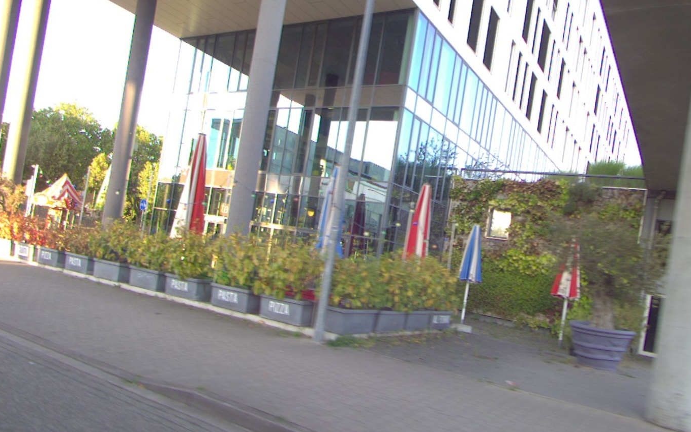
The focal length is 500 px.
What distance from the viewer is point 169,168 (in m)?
25.8

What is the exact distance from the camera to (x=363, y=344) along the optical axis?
315 inches

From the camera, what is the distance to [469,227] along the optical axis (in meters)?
21.3

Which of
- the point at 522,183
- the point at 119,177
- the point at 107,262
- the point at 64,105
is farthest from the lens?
the point at 64,105

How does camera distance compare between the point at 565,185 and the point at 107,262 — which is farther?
the point at 565,185

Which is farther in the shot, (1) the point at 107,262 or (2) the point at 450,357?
(1) the point at 107,262

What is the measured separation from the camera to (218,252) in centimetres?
979

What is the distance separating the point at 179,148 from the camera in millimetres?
25358

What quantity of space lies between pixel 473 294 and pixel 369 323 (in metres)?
13.0

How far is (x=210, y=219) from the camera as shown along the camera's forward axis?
76.6 ft

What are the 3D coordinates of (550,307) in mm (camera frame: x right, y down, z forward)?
(8081, 3414, 18850)

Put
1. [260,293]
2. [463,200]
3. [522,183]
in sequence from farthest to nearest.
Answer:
[463,200], [522,183], [260,293]

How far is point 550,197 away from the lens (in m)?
19.6

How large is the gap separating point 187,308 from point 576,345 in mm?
7710

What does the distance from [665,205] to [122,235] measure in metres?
17.6

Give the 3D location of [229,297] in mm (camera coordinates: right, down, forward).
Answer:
(-2123, 1459, 9454)

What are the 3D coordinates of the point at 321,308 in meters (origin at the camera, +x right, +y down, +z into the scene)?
(-0.37, 1.39, 7.85)

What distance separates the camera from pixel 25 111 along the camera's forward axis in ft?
68.1

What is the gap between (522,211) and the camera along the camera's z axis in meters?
20.2

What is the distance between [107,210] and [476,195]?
14162 mm

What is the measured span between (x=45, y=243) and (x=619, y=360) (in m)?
14.5

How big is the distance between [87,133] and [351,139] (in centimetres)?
8293
